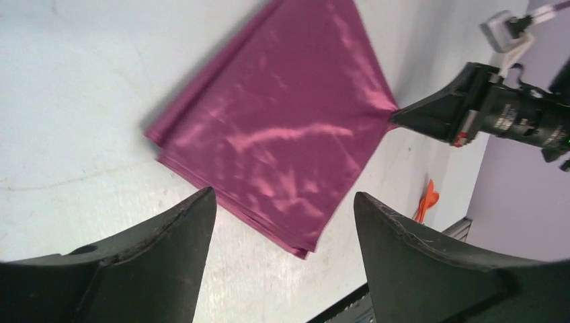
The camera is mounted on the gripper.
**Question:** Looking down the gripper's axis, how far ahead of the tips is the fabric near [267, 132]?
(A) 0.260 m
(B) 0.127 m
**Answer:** B

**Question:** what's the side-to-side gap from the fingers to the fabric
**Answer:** Left: 0.017 m

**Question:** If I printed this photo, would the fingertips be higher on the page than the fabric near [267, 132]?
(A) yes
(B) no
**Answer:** B

